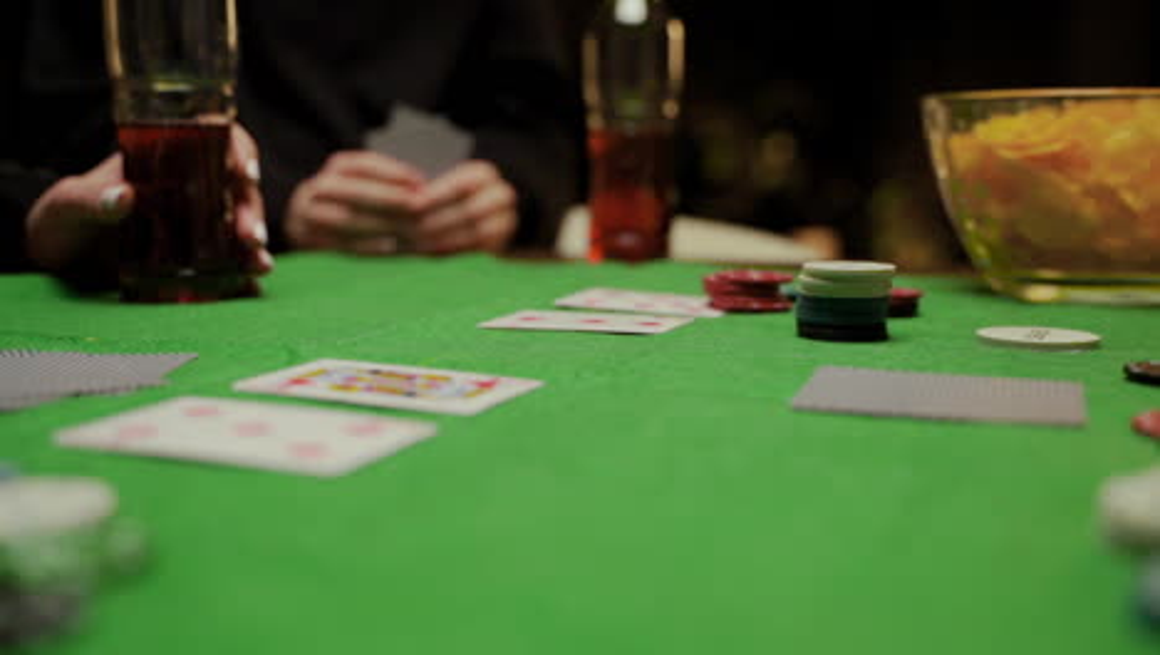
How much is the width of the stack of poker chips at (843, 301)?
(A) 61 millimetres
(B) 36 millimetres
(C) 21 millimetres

(B)

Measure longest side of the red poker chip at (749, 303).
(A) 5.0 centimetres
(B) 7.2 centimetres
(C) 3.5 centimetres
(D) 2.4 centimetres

(C)

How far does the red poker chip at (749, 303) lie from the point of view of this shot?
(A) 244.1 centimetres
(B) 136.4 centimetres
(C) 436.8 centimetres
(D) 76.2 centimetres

(D)

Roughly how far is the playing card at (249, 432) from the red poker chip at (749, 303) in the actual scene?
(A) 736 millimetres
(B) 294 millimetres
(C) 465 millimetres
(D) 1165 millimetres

(B)

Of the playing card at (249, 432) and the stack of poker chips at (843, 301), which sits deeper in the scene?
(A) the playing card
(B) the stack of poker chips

(B)

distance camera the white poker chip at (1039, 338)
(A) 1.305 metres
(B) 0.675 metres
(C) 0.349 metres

(B)

